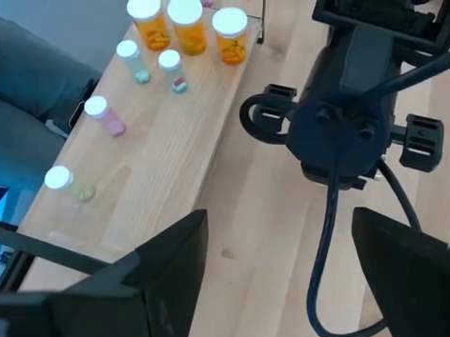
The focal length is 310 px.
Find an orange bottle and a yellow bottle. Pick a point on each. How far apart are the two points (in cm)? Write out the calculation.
Orange bottle: pixel (153, 23), depth ≈ 41.5 cm
Yellow bottle: pixel (230, 19), depth ≈ 39.7 cm
Difference across the image ≈ 10.5 cm
Depth difference = 41.5 - 39.7 = 1.8 cm
Distance = sqrt(difference across the image^2 + depth difference^2) = sqrt(10.5^2 + 1.8^2) = 10.7 cm
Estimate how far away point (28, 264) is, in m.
0.41
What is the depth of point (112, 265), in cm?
6.5
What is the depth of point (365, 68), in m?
0.17
